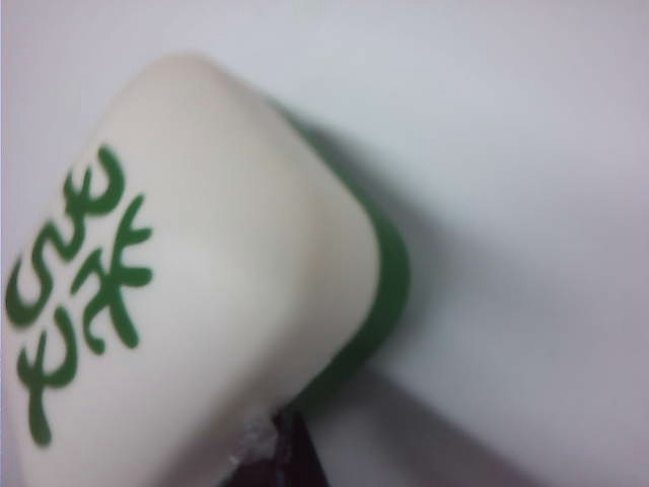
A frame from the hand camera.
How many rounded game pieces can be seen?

There is one rounded game piece.

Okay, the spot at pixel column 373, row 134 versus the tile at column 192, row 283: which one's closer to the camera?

tile at column 192, row 283

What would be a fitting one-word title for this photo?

Tile

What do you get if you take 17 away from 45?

Taking 17 away from 45 leaves 28.

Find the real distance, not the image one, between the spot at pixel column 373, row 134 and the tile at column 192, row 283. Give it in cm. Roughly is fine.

9

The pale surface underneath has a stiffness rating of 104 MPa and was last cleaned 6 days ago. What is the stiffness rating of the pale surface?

The pale surface has a stiffness rating of 104 MPa.

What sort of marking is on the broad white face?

A curvy green written character

